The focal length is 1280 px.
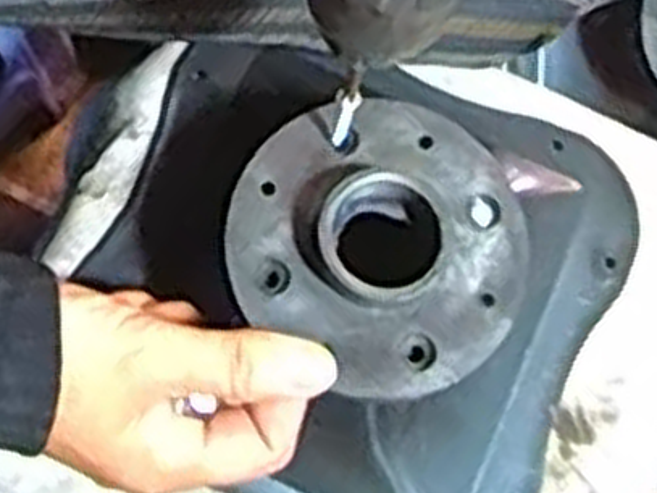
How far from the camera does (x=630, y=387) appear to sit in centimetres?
49.1

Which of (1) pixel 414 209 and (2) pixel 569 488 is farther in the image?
(2) pixel 569 488

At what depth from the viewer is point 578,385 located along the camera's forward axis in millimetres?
488

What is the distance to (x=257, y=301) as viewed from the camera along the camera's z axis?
404 mm

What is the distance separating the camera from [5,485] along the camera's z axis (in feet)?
1.48

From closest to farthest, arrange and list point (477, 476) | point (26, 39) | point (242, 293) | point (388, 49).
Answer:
point (388, 49), point (242, 293), point (477, 476), point (26, 39)

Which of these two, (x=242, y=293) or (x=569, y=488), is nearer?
(x=242, y=293)

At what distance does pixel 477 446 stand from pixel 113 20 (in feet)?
0.65

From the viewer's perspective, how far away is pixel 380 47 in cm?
32.8

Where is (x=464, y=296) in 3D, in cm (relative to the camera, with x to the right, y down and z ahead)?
(4.3, 1.6, 41.9)

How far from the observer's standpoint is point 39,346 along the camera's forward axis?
0.38m

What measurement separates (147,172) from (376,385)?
0.14 m

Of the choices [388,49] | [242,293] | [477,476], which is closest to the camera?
[388,49]

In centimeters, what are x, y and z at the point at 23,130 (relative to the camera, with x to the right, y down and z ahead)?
(-17.6, -6.7, 72.4)

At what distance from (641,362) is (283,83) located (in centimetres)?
16.9

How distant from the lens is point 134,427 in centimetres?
39.1

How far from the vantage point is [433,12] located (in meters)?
0.31

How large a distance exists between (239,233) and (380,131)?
0.06 m

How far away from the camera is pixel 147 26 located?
0.45 meters

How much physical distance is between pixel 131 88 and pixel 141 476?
0.550ft

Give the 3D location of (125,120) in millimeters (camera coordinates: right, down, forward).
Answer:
(-79, -49, 492)

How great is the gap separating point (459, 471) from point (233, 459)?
3.81 inches
